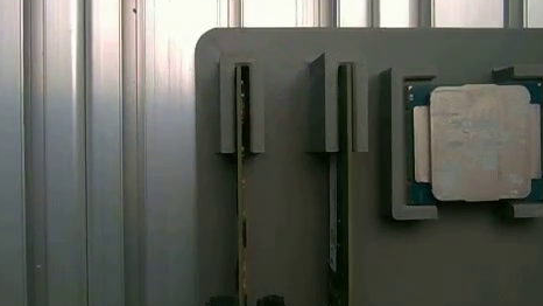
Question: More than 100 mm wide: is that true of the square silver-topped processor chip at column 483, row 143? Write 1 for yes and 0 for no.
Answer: 0

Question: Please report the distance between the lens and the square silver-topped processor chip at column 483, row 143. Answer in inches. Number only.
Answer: 6.7

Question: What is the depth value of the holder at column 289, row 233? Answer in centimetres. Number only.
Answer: 18.2

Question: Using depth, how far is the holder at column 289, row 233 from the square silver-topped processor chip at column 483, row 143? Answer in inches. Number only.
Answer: 3.1

